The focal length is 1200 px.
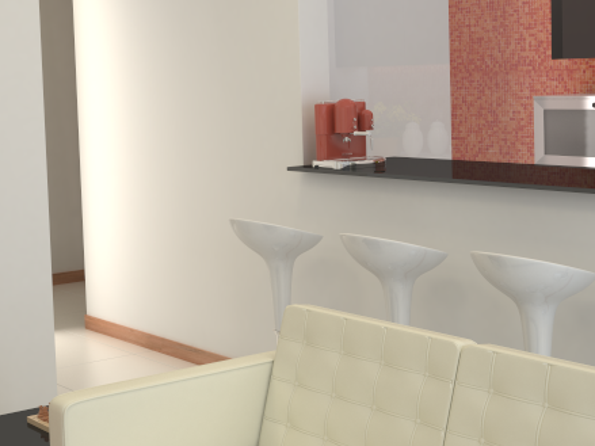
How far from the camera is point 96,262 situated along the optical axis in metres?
7.86

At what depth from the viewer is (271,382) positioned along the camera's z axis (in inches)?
158

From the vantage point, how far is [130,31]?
725 cm

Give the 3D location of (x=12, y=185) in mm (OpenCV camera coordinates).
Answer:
(-1373, -181, 5693)

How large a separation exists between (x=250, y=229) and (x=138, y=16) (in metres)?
2.17

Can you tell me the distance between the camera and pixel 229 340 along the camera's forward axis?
6.77 meters

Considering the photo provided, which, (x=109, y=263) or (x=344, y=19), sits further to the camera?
(x=109, y=263)

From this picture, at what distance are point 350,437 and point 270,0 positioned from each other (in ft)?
10.1

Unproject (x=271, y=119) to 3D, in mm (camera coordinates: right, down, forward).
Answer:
(-136, -538, 6268)

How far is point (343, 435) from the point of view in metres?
3.73

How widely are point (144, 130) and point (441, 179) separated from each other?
101 inches

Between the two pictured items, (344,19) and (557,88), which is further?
(557,88)

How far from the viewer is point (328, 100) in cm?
596

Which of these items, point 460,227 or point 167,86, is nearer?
point 460,227

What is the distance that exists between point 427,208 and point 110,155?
278 centimetres

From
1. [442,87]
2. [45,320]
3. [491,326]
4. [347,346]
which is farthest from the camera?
[442,87]

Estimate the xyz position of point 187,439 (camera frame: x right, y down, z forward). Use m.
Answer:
(-0.35, 0.69, 3.84)

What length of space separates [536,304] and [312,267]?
1.80 m

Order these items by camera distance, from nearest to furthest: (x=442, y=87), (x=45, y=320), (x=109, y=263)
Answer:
(x=45, y=320)
(x=442, y=87)
(x=109, y=263)

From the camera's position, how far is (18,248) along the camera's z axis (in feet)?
18.8

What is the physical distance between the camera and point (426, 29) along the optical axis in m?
6.82

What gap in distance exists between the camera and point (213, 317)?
6.87m

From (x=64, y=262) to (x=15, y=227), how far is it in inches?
162
